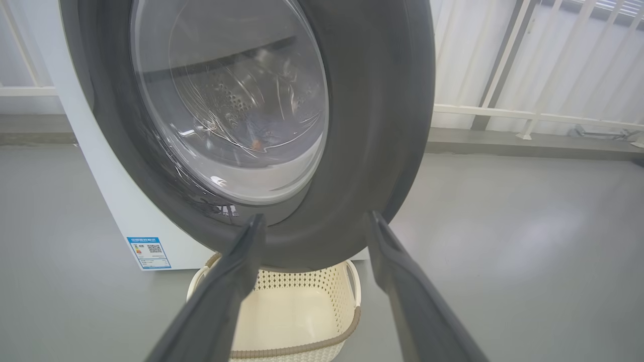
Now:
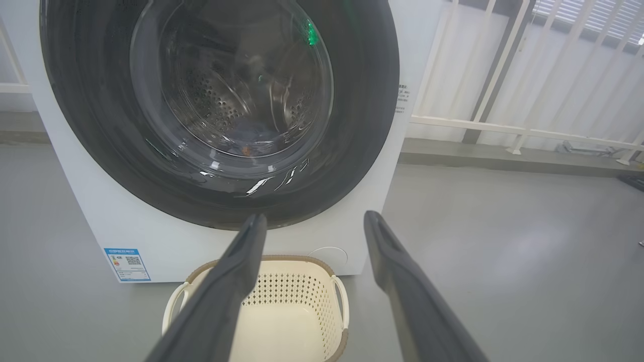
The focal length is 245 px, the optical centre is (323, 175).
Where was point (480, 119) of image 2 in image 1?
[489, 105]
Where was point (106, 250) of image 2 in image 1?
[129, 239]
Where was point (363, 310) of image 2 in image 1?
[373, 293]
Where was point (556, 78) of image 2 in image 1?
[566, 59]
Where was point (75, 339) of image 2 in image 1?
[104, 323]
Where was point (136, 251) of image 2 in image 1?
[157, 239]
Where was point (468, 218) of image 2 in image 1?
[476, 204]
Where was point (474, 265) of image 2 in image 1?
[482, 249]
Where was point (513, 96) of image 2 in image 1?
[522, 80]
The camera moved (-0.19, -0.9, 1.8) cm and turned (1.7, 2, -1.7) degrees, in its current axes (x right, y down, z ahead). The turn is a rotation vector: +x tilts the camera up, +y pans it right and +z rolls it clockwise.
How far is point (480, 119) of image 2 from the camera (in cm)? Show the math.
Same point in image 1: (489, 105)
Lens distortion: small
Without the rotation = (489, 105) rotated by (-1.7, -2, 1.7) degrees = (477, 119)
Shift in x = 477 − 480 = -3 px, too small to triangulate
Estimated depth ≈ 137.2 cm
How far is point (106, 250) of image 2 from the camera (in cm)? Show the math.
Same point in image 1: (129, 239)
Lens distortion: too large to triangulate
Estimated depth ≈ 46.4 cm
